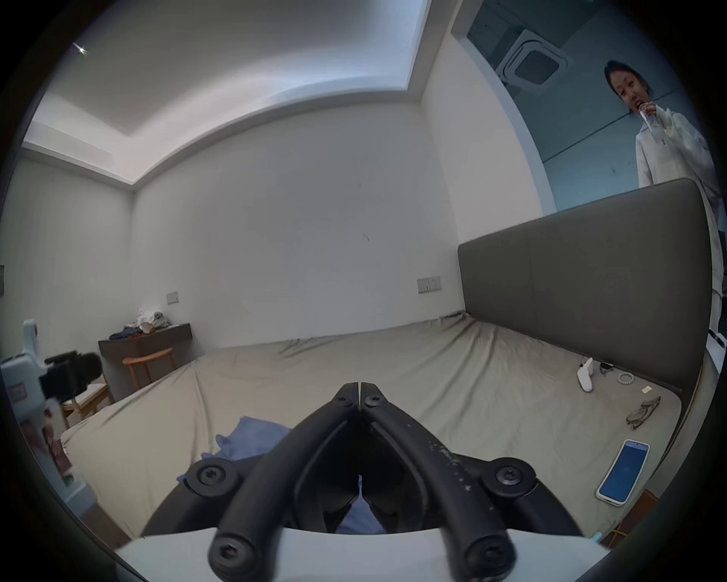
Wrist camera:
The spot at x=418, y=258 has a depth from the camera of 1.51 m.
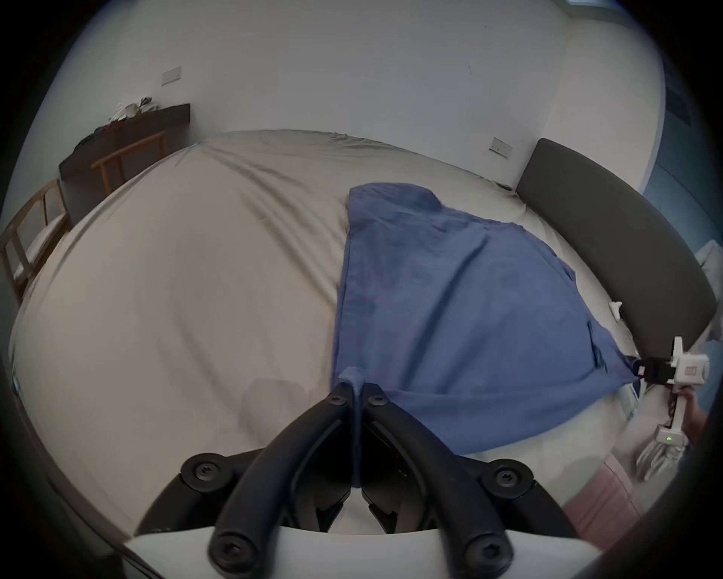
The spot at x=240, y=389 has a depth from the camera of 0.15 m.
